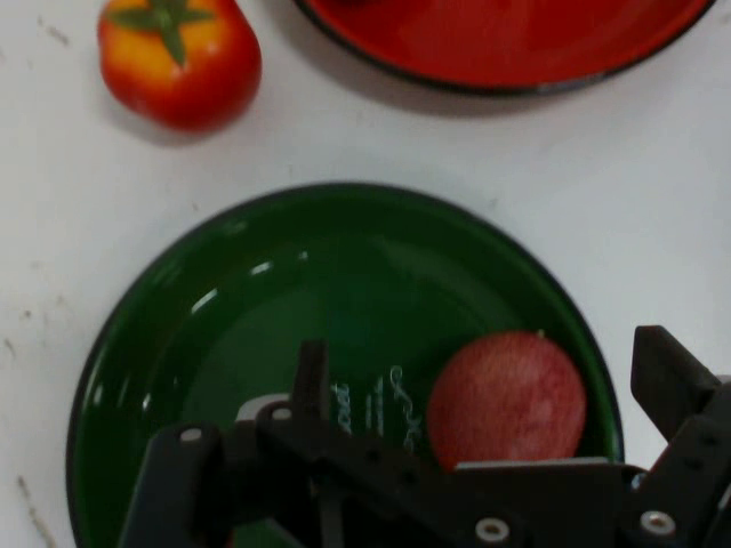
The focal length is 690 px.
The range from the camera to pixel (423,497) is 10.1 cm.
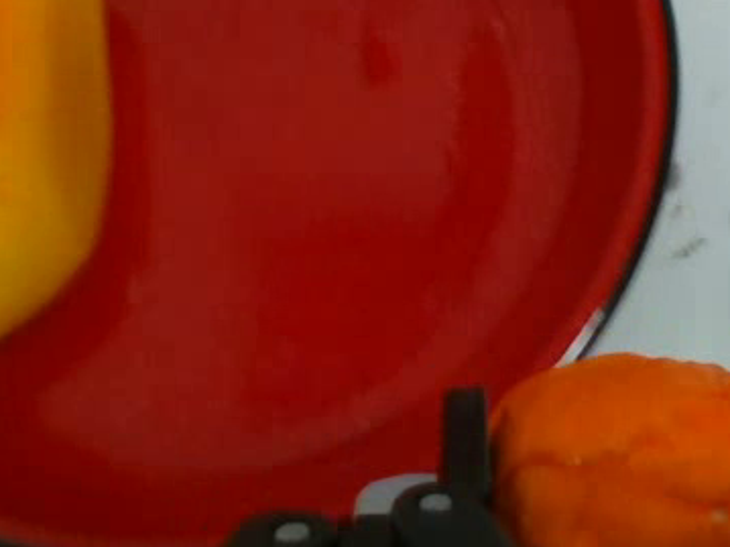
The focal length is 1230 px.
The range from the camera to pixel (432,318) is 30.8 cm.
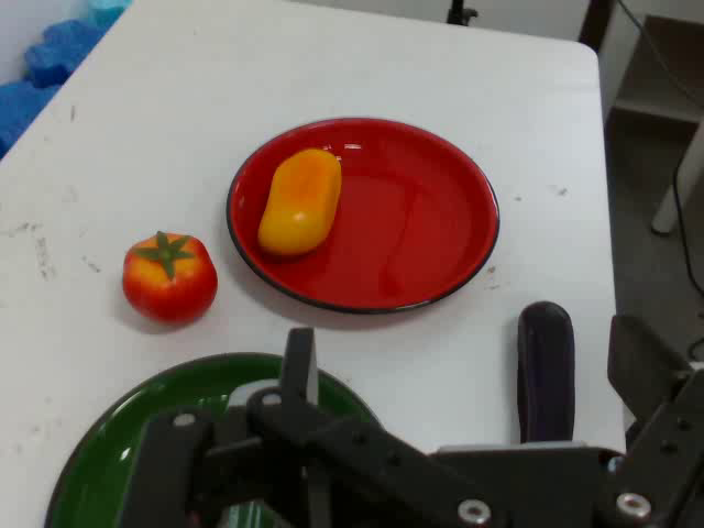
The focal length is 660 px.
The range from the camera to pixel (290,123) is 72.4 cm.
